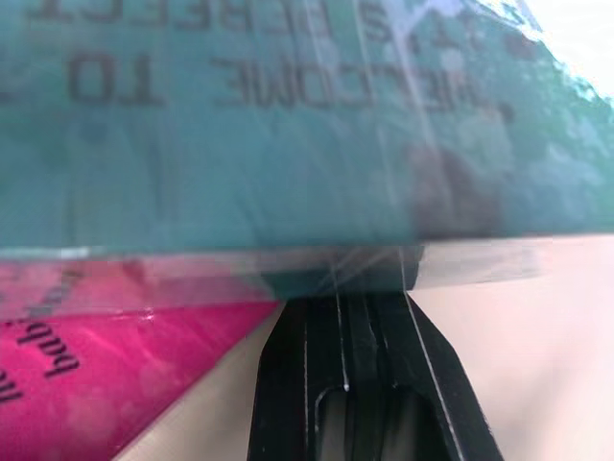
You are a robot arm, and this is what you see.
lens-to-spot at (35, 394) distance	6.5 cm
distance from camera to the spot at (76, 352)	6.8 cm
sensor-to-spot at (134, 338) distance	7.1 cm
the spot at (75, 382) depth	6.7 cm
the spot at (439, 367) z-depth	6.1 cm
